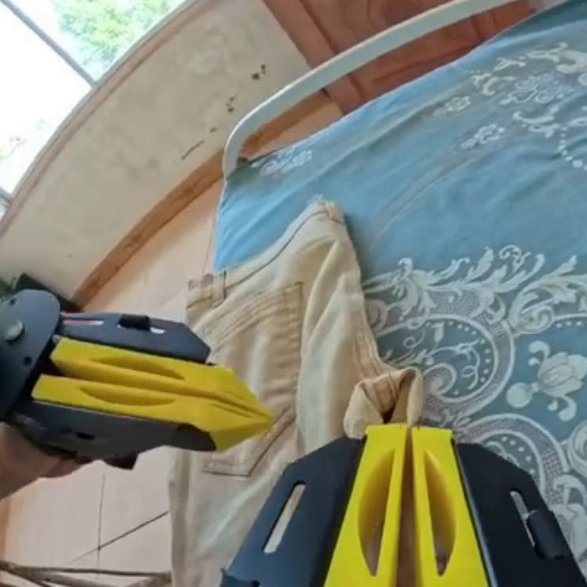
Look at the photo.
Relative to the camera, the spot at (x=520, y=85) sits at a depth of 65.3 cm.
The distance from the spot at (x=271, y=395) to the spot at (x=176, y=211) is 408.1 cm.
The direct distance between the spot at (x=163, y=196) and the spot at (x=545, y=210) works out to 419.5 cm.
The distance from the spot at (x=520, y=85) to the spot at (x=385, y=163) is 28.7 cm.
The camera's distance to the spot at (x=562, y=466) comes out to 25.1 cm.
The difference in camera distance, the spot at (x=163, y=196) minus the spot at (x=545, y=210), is 378.2 cm.
